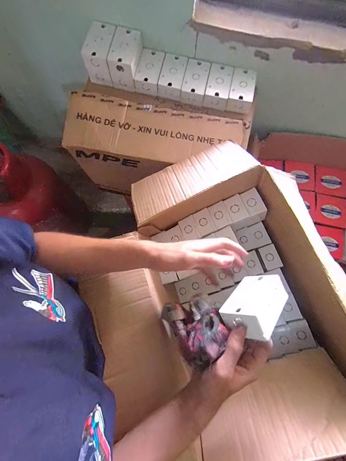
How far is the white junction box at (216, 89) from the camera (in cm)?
59.2
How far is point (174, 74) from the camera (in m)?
0.576
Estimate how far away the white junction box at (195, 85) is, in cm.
59.4
